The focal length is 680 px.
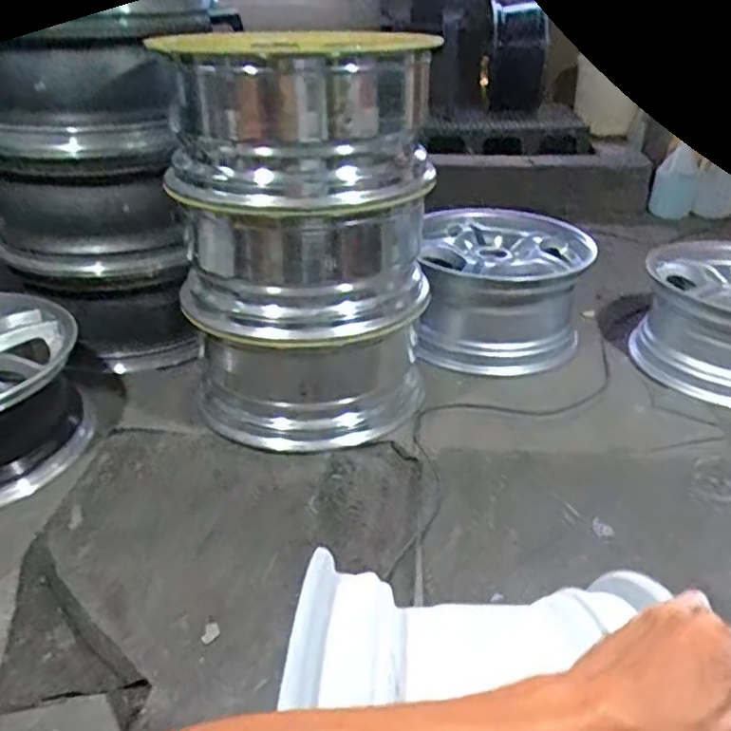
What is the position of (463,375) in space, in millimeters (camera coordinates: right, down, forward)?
(216, 22, 1502)

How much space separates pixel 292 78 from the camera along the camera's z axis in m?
1.028

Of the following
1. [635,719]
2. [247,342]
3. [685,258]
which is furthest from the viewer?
[685,258]

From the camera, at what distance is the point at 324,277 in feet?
3.899

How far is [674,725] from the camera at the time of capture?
316mm

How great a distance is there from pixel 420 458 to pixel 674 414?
546 mm

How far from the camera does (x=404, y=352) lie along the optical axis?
129.8cm

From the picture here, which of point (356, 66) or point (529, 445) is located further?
point (529, 445)

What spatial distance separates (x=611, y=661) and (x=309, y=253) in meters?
0.898

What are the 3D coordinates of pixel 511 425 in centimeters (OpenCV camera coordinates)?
(27.9, 11.5, 130.6)

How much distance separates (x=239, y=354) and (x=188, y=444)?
20.1 cm

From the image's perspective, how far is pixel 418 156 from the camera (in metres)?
1.167

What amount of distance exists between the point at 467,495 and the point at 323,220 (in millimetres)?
508

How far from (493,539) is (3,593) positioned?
0.721 m

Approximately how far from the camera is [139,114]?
1478mm

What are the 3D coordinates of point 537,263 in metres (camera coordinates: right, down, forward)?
(0.386, -0.229, 1.529)

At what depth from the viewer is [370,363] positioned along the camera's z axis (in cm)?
125.9

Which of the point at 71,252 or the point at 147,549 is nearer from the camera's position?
the point at 147,549

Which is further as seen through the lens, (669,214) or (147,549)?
(669,214)

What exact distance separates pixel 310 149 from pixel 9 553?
0.777 metres

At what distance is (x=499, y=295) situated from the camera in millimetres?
1497

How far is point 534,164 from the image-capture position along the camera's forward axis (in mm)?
2397

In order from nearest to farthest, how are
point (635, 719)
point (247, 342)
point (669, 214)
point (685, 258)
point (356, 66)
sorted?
point (635, 719) → point (356, 66) → point (247, 342) → point (685, 258) → point (669, 214)
